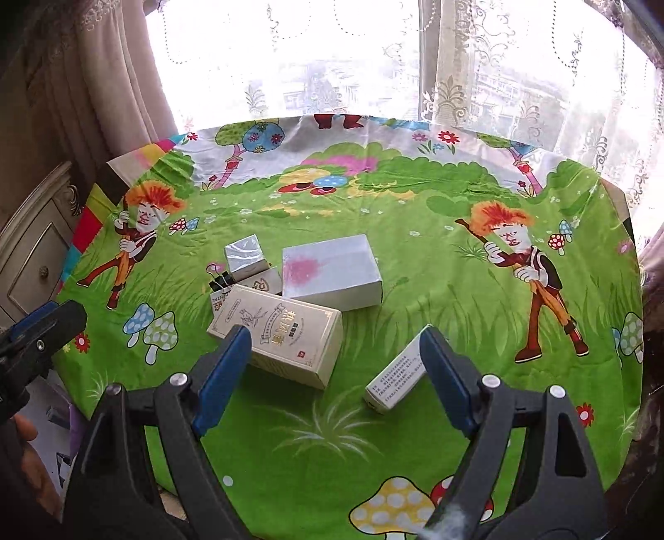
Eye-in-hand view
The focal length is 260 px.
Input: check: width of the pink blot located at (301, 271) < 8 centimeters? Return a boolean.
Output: true
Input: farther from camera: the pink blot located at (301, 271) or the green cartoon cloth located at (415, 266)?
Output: green cartoon cloth
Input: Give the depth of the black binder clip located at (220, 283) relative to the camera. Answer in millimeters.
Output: 255
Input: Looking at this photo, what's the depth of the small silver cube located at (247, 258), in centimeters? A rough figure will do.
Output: 25
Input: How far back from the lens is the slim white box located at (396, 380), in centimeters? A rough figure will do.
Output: 16
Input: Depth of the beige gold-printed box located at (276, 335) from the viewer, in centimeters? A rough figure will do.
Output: 17
